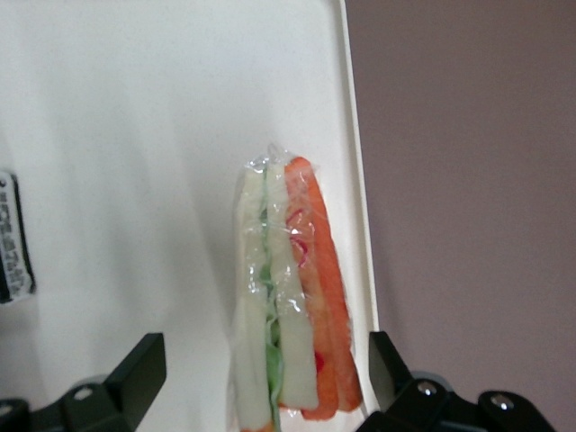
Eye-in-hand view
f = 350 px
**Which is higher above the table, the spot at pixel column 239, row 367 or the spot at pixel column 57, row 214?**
The spot at pixel column 239, row 367.

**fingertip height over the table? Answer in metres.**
0.064 metres.

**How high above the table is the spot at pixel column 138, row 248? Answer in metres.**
0.000 metres.

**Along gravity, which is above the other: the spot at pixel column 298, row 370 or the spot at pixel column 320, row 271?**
The spot at pixel column 298, row 370.

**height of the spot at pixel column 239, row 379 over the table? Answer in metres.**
0.085 metres.

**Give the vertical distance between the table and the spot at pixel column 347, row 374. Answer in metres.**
0.083 metres.

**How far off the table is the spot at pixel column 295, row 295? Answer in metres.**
0.074 metres.

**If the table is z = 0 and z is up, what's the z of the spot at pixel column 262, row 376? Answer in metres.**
0.088 metres.

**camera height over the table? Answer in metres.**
0.221 metres.

